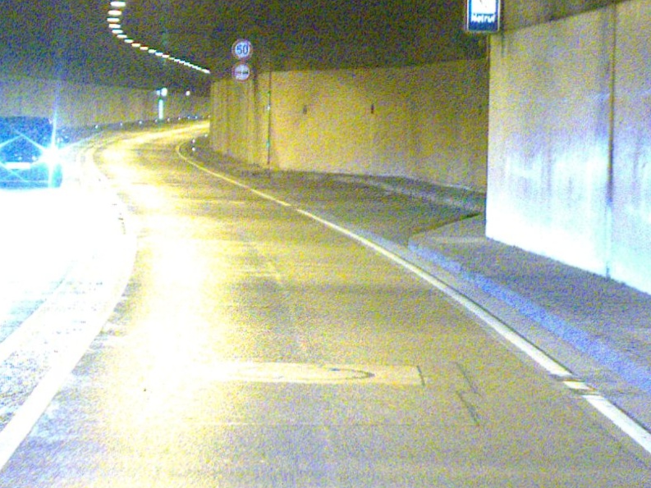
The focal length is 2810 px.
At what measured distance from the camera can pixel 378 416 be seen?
1472 centimetres

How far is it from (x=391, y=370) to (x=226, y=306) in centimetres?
554

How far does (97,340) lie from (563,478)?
721 centimetres

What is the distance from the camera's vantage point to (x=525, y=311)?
23.1 metres

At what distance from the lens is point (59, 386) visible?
15888 mm

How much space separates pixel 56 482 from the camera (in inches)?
466

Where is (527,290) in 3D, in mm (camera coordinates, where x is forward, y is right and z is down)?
(25752, 1847, 426)

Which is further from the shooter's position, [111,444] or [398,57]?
[398,57]

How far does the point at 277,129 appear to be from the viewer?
7994 centimetres

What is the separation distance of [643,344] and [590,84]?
11825 mm

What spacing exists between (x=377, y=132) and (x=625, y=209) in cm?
4235

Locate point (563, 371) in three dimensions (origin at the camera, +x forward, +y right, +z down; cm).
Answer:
(1756, 148, 80)

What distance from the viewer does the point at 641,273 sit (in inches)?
1030

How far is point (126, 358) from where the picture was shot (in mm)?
17846

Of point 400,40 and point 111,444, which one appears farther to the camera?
point 400,40

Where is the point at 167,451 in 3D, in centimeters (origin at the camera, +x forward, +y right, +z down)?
(1298, -73, 95)

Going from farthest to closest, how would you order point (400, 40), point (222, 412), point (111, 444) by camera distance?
point (400, 40)
point (222, 412)
point (111, 444)

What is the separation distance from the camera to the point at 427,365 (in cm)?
1775

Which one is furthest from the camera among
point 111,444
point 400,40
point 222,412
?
point 400,40

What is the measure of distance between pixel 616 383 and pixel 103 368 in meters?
3.10

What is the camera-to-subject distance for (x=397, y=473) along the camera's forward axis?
12.4 m

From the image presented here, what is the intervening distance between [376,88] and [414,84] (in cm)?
261
